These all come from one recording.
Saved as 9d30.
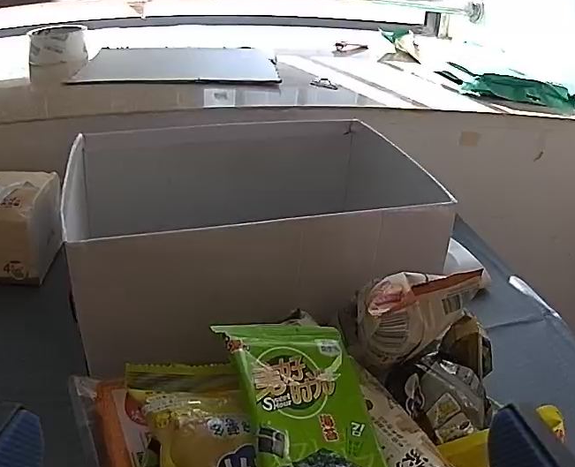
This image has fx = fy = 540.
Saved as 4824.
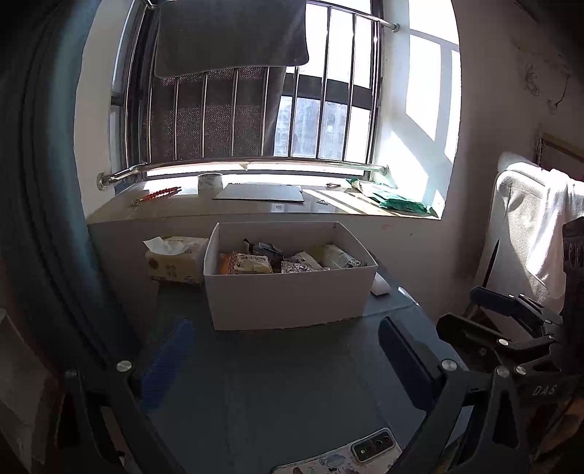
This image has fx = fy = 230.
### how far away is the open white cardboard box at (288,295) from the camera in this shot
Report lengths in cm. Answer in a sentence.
The distance from the camera to the open white cardboard box at (288,295) comes out to 35.1 cm.

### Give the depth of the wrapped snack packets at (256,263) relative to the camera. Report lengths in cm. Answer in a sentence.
From the viewpoint of this photo, the wrapped snack packets at (256,263) are 39.9 cm away.

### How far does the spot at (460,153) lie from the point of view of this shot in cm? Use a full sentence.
The distance from the camera to the spot at (460,153) comes out to 56.1 cm.

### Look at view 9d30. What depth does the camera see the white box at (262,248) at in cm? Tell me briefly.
The white box at (262,248) sits 35.3 cm from the camera.

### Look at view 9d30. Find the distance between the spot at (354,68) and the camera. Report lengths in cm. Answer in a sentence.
Relative to the camera, the spot at (354,68) sits at a depth of 79.2 cm.

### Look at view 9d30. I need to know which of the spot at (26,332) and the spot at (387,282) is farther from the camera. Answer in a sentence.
Given the spot at (26,332) and the spot at (387,282), the farther one from the lens is the spot at (26,332).

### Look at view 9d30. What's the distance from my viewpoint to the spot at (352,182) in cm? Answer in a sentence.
The z-distance from the camera to the spot at (352,182) is 57.4 cm.

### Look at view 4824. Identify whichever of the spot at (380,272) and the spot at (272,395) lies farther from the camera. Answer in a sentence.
Of the spot at (380,272) and the spot at (272,395), the one farther from the camera is the spot at (380,272).

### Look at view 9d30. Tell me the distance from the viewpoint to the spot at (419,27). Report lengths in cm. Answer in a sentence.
The camera sees the spot at (419,27) at a depth of 118.7 cm.

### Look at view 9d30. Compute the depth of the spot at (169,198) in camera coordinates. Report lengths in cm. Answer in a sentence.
Looking through the camera, the spot at (169,198) is about 53.5 cm away.

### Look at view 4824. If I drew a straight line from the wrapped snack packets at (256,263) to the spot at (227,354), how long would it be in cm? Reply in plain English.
Straight-line distance, the wrapped snack packets at (256,263) to the spot at (227,354): 16.7 cm.

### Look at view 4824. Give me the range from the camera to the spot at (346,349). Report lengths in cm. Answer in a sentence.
The spot at (346,349) lies at roughly 34.9 cm from the camera.

